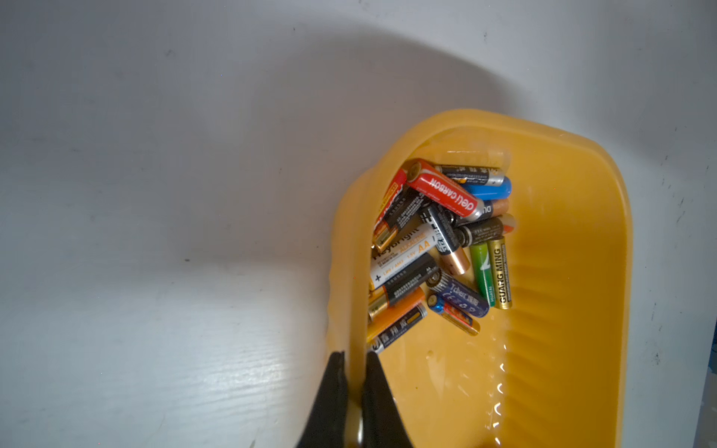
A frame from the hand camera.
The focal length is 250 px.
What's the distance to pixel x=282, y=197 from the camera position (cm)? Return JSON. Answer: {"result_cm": 12.7}
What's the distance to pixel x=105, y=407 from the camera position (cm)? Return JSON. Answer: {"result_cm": 10.8}
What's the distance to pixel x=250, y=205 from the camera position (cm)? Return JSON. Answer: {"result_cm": 12.1}
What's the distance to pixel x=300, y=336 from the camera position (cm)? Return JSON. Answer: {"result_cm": 13.8}
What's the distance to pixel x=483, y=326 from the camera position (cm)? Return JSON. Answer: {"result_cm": 18.3}
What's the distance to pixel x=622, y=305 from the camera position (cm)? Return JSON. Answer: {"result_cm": 13.5}
